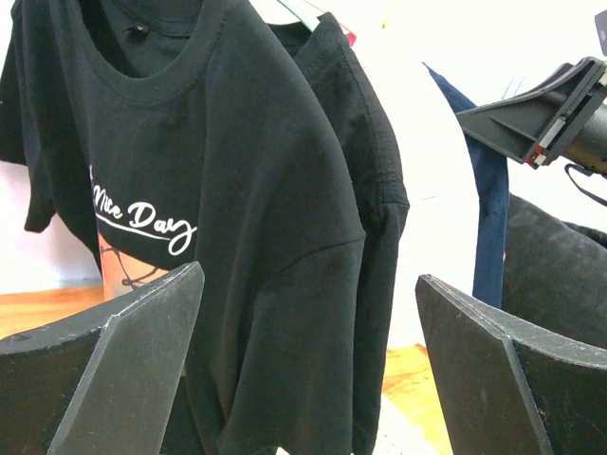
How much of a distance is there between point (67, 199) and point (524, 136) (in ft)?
1.55

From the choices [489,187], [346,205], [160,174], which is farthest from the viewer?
[489,187]

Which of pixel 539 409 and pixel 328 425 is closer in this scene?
pixel 539 409

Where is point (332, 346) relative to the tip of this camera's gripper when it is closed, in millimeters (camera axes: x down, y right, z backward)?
(46, 14, -56)

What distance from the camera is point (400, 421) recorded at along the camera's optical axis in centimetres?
50.4

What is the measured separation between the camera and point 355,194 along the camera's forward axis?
0.784 feet

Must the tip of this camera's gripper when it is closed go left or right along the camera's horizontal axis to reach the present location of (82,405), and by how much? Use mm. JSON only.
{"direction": "left", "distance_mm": 44}

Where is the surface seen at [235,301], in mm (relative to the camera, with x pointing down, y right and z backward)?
(49, -50, -254)

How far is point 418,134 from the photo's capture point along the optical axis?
0.31m

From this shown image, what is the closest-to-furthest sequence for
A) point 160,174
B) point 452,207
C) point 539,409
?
1. point 539,409
2. point 160,174
3. point 452,207

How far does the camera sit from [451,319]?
0.11 metres

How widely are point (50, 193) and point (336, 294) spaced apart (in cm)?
36.5

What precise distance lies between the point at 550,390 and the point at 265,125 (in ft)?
0.58

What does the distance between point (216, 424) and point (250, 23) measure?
322 mm

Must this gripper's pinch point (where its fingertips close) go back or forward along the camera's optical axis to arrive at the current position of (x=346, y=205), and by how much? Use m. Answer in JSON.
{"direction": "forward", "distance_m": 0.044}

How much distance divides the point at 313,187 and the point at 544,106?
0.872 ft

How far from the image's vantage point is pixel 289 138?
19.6cm

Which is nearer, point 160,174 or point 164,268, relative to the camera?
point 160,174

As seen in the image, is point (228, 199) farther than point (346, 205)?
Yes

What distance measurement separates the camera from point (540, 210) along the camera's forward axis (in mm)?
720

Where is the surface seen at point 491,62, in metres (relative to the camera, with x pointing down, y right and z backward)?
(-0.379, 0.410, -0.822)

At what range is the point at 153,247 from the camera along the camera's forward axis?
0.981 ft

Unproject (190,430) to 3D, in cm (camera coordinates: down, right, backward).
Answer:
(20.0, -11.9, -36.7)

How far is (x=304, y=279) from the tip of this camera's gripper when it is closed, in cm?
7.2

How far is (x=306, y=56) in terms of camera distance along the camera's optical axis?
23.9 centimetres

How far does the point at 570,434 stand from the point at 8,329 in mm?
668

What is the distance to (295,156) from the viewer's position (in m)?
0.20
